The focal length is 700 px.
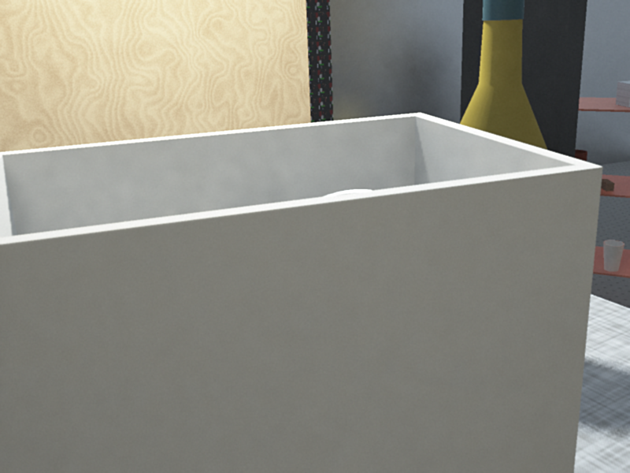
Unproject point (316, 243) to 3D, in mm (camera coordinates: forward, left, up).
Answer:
(307, -1, -3)

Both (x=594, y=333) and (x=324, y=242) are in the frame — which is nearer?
(x=324, y=242)

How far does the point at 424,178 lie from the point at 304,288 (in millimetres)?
230

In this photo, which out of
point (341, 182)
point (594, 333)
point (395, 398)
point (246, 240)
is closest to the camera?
point (246, 240)

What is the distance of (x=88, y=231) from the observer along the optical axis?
0.276 meters

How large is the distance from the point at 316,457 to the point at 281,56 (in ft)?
2.793

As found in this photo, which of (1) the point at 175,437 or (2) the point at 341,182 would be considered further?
(2) the point at 341,182

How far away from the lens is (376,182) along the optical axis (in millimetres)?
520

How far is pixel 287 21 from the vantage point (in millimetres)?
1086

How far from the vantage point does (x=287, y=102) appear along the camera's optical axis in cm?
112.1

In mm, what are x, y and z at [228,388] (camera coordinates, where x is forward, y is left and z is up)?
(314, 39, -68)

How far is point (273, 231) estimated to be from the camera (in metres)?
0.299

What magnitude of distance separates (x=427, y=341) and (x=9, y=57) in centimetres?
75.7

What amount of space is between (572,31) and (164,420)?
1.484 m

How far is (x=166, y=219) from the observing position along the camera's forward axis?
28.7 cm

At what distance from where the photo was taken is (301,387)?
32.6cm

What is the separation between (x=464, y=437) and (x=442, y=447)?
0.043ft

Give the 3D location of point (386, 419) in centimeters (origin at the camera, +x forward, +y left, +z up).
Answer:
(34.7, -3.5, -9.1)

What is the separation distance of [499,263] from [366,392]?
9.0cm

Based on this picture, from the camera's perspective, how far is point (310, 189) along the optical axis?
0.505 m

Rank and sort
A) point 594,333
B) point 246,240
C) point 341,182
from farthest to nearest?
point 594,333, point 341,182, point 246,240

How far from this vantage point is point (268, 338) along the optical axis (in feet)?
1.028
